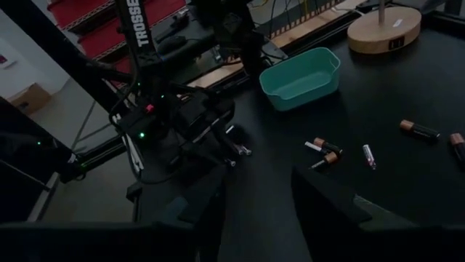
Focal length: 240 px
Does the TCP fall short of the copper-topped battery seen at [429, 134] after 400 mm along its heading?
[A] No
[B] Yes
A

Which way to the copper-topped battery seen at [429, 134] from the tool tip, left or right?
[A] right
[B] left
A

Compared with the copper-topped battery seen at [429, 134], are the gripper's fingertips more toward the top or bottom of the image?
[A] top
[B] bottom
B

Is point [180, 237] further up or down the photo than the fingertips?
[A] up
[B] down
B

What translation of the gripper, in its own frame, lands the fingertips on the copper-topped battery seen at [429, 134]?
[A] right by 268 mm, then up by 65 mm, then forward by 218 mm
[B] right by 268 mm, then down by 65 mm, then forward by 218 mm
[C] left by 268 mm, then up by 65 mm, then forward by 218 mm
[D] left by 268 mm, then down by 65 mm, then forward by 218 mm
B

